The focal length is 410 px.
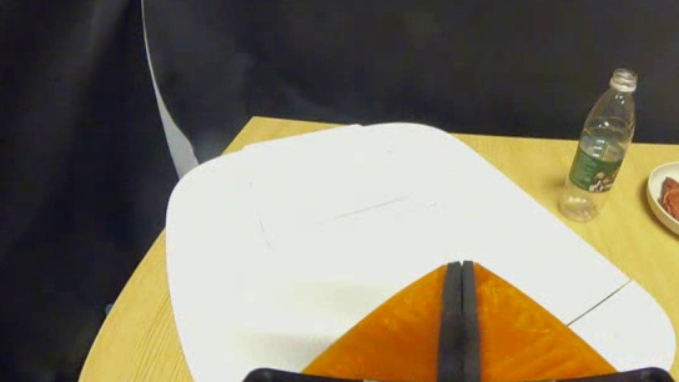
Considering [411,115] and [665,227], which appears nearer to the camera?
[665,227]

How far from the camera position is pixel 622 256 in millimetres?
406

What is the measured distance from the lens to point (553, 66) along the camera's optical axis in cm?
55.5

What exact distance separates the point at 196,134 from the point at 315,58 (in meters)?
0.429

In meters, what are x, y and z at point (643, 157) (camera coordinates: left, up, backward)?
(-0.519, 0.041, -0.545)

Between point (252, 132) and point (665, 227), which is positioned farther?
point (252, 132)

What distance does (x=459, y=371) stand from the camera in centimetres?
9.4

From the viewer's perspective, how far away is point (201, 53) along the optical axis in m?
0.786

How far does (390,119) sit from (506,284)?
63.2cm

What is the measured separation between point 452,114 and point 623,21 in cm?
35.8

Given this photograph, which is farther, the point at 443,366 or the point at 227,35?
the point at 227,35

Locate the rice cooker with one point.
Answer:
(355, 227)

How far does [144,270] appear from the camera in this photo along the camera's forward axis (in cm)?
44.9

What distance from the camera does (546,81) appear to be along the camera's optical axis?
579mm

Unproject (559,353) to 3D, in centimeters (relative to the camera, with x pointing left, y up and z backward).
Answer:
(-5.5, -5.5, -9.1)

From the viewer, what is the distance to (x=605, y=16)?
1.505ft

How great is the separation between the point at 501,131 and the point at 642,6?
0.364 m

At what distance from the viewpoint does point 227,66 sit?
79.6cm
